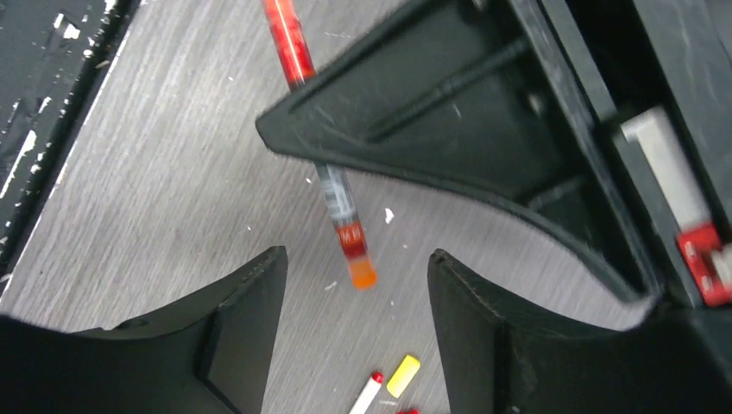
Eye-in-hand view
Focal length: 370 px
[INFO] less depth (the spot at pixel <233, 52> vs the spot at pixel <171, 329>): The spot at pixel <171, 329>.
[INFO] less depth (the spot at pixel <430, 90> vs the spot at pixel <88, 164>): The spot at pixel <430, 90>.
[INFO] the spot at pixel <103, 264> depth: 0.221 m.
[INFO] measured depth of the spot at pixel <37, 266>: 0.211 m.
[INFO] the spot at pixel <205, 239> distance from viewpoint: 0.235 m.
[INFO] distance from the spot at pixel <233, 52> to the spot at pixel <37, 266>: 0.168 m.
